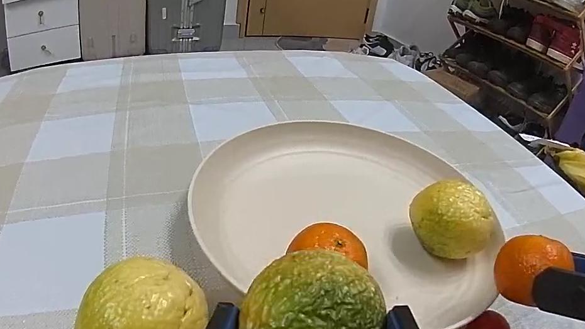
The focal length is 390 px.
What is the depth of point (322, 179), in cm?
33.3
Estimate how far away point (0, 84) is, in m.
0.43
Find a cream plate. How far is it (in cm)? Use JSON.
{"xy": [285, 184], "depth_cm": 31.9}
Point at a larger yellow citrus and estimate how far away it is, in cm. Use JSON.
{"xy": [140, 319], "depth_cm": 14.3}
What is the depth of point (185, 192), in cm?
29.9
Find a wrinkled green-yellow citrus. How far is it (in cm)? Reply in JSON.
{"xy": [313, 319], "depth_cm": 10.9}
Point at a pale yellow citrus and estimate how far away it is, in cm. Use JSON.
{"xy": [451, 219], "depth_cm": 24.9}
